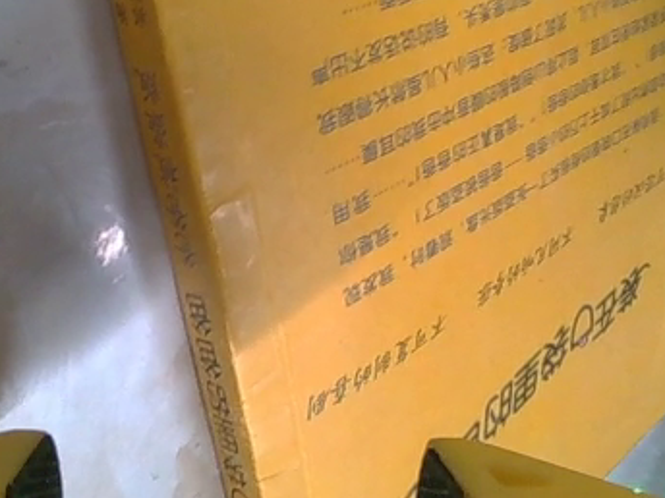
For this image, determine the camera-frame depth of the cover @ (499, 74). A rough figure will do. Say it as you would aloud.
five inches
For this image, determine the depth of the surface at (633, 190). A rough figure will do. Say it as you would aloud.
seven inches
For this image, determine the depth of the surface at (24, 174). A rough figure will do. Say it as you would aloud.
four inches
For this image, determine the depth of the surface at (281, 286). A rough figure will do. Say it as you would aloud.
four inches
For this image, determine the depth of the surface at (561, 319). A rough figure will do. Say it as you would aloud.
seven inches
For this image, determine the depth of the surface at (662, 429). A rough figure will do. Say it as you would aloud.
eleven inches
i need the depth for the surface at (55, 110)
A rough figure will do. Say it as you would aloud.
four inches
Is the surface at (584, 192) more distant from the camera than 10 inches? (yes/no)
no
